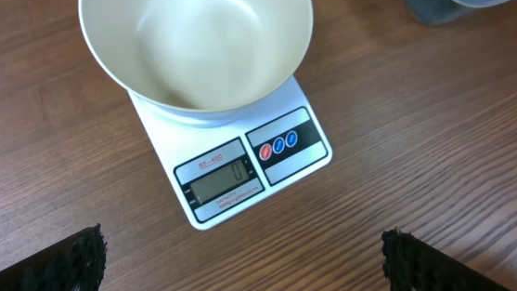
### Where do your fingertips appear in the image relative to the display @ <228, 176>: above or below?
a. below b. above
a

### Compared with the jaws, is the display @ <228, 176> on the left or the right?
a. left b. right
a

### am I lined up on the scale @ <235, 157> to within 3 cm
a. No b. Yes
a

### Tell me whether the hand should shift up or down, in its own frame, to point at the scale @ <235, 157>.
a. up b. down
b

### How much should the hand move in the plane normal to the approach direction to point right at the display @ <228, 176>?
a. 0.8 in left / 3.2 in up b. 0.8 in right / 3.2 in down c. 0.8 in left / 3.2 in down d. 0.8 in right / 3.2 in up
c

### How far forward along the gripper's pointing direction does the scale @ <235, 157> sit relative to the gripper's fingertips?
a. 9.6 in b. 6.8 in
b

